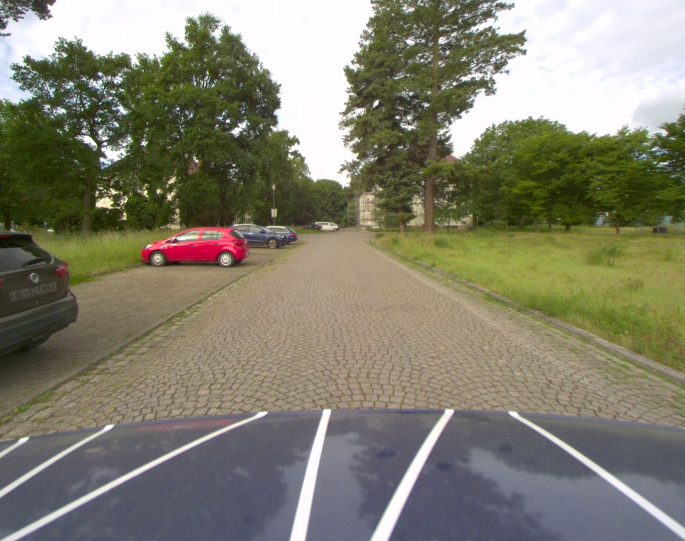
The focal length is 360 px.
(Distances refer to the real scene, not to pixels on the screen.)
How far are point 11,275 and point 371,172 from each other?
33.7 m

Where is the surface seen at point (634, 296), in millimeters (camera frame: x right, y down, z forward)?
(5710, 472, 7481)

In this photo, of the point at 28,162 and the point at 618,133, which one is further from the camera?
the point at 618,133

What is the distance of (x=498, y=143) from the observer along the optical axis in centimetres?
5326

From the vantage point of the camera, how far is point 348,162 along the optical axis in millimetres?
38896

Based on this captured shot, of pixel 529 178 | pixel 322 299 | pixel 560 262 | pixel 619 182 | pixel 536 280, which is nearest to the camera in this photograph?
pixel 322 299

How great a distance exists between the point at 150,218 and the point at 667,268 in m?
60.5

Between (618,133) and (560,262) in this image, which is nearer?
(560,262)

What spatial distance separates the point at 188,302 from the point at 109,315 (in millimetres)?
1575

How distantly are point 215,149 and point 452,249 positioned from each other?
29.2 metres

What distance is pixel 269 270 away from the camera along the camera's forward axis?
44.0 feet

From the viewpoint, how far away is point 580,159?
121ft

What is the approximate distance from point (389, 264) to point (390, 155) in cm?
2297

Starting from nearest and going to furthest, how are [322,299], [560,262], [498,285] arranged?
1. [322,299]
2. [498,285]
3. [560,262]

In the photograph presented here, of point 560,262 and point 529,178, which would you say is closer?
point 560,262

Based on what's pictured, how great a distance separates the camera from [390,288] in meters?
9.25

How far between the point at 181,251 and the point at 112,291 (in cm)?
401

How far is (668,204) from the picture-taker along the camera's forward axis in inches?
1046

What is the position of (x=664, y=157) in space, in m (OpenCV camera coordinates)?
(23.03, -8.18, 26.23)

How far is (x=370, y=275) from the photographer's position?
11608 mm

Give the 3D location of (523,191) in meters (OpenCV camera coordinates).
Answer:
(18.81, -8.31, 37.90)

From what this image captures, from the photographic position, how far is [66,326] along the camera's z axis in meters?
4.26

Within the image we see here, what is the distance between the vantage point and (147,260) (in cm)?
1308
